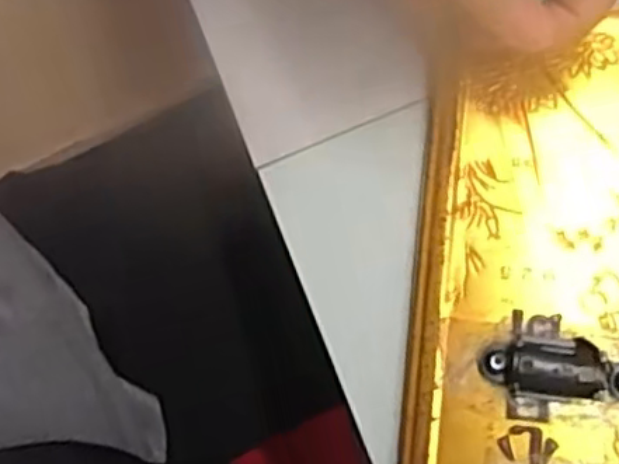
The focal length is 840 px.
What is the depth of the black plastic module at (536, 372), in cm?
25.0
